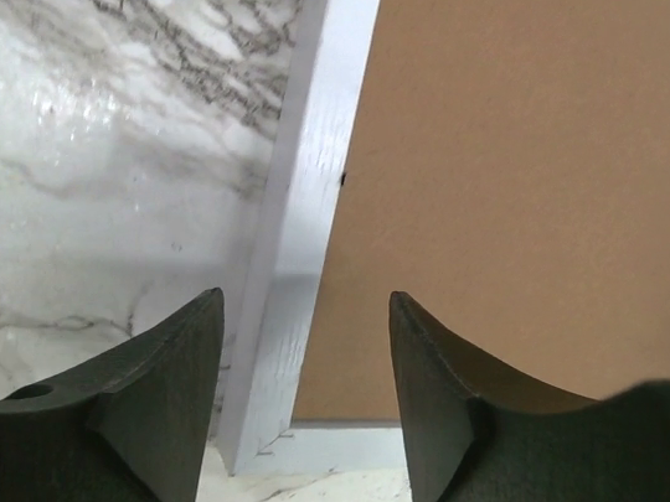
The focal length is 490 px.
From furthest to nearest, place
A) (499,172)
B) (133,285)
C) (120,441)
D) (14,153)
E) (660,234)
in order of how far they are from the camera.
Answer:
(660,234), (499,172), (133,285), (14,153), (120,441)

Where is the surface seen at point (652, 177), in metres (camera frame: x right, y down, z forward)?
(0.156, -0.036, 0.239)

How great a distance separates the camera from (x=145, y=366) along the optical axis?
88 mm

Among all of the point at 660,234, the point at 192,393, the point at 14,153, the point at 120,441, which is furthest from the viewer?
the point at 660,234

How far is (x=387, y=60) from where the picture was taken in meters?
0.168

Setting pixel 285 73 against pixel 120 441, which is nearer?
pixel 120 441

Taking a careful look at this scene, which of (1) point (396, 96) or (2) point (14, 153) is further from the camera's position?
(1) point (396, 96)

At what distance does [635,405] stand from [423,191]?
5.95 inches

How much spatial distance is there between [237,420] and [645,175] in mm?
219

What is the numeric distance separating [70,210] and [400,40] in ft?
0.409

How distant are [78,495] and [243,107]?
13.5 cm

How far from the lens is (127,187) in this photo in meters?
0.159

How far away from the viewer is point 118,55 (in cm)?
15.1

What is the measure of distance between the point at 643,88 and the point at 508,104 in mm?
83

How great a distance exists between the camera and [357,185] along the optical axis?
0.562 ft

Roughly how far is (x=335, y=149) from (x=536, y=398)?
0.110m

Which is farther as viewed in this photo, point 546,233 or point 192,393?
point 546,233

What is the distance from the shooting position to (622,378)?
0.258 meters

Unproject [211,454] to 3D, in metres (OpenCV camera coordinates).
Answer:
(-0.048, 0.079, 0.189)

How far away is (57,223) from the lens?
0.153 meters

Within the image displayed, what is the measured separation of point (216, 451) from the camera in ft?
0.623

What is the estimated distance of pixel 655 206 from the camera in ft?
0.799

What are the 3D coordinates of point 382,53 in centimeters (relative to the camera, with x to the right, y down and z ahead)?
(1.6, -6.8, 16.6)
